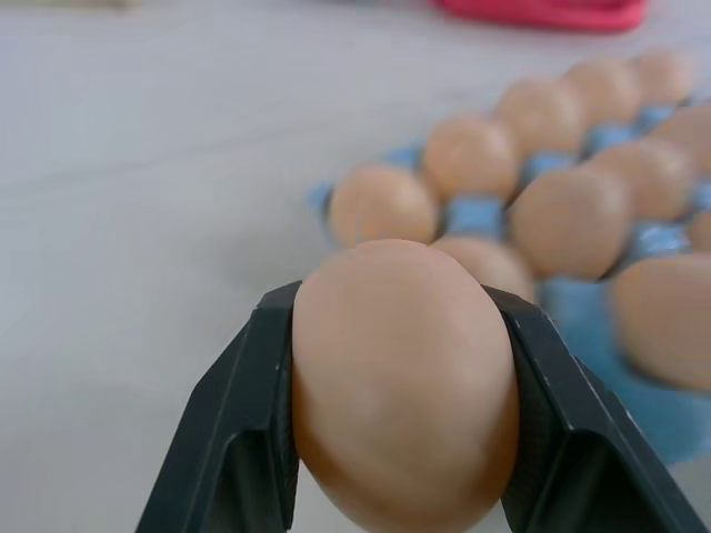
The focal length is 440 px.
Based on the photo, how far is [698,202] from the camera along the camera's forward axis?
16.7 centimetres

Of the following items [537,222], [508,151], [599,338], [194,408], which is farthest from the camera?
[508,151]

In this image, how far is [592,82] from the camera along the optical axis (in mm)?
199

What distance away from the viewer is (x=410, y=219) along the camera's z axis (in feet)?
0.494

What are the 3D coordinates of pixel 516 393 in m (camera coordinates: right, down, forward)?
(0.025, 0.020, 0.067)

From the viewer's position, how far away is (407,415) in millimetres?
62

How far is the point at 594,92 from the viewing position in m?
0.196

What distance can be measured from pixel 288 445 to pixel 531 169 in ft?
0.492

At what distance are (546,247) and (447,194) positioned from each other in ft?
0.135

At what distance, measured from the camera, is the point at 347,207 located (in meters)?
0.150

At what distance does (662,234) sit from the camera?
15.1 centimetres

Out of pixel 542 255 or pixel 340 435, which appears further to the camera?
pixel 542 255

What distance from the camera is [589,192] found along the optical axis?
14.3 cm

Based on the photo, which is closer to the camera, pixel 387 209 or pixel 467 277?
pixel 467 277

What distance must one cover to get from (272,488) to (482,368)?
3.5 cm

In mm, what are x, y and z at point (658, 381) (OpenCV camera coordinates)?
(81, 30, 115)

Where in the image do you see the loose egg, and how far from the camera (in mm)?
(403, 378), 63 mm

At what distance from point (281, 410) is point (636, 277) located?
0.113 metres
